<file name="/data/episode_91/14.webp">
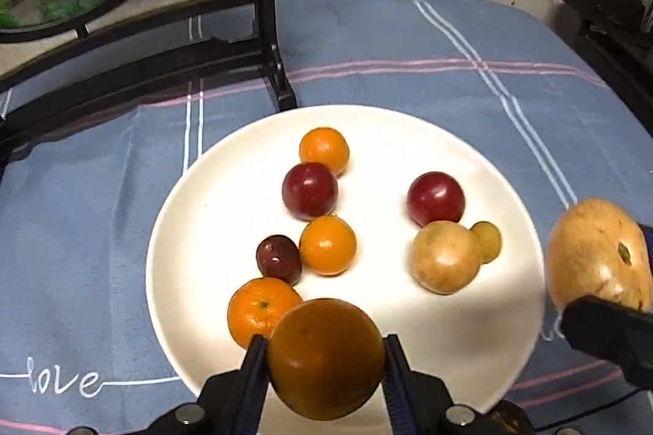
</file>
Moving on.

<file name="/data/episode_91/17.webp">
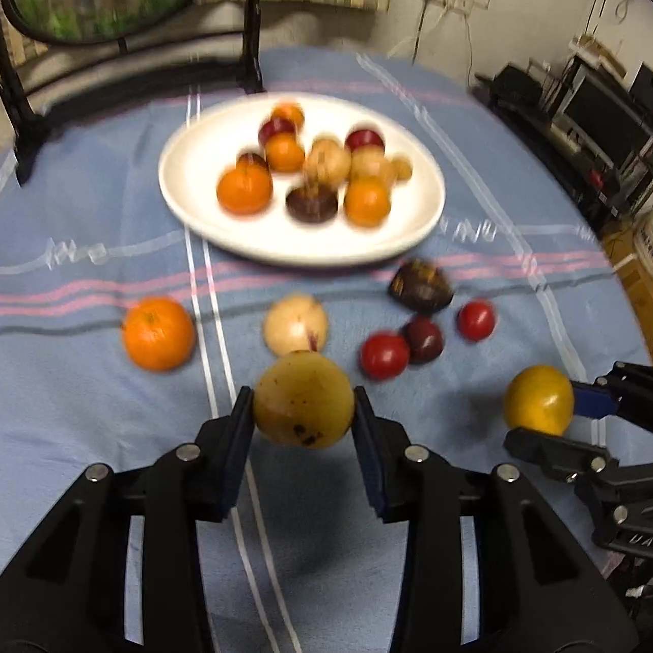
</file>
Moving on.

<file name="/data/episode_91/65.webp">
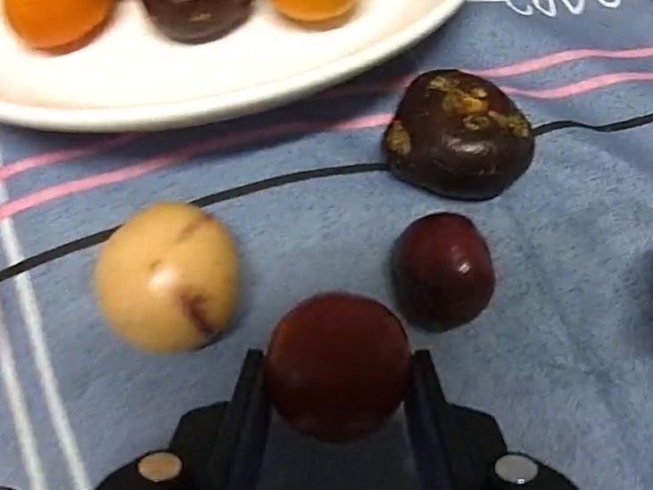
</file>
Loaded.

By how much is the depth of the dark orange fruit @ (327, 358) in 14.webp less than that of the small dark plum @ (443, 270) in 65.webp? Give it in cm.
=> 4.3 centimetres
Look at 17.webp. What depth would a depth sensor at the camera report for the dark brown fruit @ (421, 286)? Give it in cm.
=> about 20.8 centimetres
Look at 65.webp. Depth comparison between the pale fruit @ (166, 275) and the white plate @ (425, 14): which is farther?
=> the white plate
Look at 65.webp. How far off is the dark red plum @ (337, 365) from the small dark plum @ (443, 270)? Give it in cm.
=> about 5.0 centimetres
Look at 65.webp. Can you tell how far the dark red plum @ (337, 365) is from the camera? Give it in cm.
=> about 10.4 centimetres
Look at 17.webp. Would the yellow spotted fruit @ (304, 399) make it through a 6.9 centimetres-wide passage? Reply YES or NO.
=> YES
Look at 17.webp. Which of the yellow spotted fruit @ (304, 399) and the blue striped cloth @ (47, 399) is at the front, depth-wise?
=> the yellow spotted fruit
